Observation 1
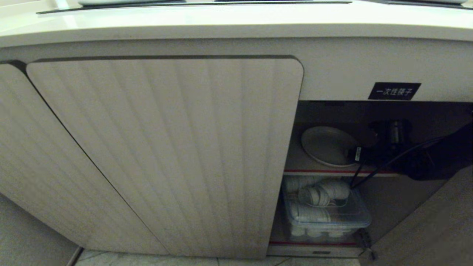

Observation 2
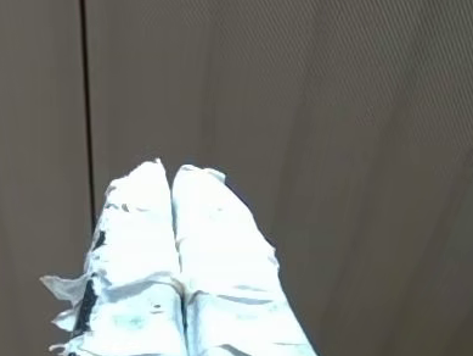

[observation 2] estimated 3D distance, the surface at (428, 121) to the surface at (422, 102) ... 1.4 centimetres
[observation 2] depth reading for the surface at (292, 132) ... 40.6 centimetres
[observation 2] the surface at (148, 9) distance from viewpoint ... 34.7 centimetres
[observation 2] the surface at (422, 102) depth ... 39.8 centimetres
